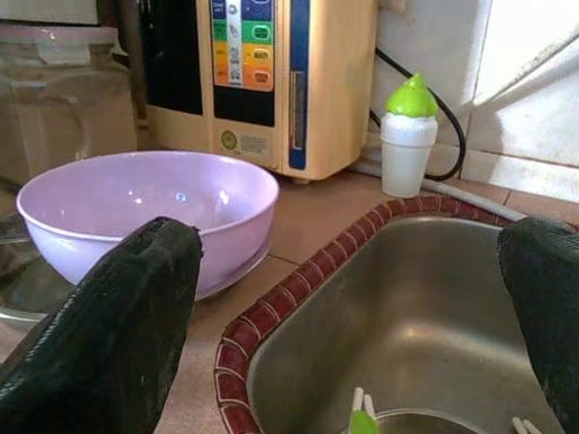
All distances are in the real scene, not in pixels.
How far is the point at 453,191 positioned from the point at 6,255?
1.230 feet

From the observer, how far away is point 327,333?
33.8 cm

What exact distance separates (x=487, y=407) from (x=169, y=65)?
44.3 cm

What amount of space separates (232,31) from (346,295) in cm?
25.5

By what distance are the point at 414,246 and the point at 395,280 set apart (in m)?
0.038

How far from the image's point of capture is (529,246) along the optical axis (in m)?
0.085

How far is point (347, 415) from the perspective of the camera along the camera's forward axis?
1.159 feet

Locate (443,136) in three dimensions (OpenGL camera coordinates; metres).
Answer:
(0.173, 0.091, -0.492)

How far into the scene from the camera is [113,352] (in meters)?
0.062

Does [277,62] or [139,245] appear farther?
[277,62]

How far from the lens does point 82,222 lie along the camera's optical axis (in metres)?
0.288

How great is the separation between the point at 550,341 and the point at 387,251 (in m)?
0.338

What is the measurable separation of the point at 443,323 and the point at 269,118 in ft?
0.863

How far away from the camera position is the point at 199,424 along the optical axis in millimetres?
197

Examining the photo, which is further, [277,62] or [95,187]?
[277,62]

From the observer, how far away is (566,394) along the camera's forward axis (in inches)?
2.94

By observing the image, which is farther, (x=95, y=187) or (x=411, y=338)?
(x=411, y=338)

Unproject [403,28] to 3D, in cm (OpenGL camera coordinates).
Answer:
(12.6, 20.9, -48.5)

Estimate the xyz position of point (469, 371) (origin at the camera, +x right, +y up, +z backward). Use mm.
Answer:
(170, -146, -416)

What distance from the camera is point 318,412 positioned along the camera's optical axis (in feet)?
1.090

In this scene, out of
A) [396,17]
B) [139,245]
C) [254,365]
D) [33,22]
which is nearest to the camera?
[139,245]

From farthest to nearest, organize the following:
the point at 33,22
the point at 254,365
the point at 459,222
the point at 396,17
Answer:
the point at 396,17 → the point at 459,222 → the point at 33,22 → the point at 254,365

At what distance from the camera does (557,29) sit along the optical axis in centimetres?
40.9
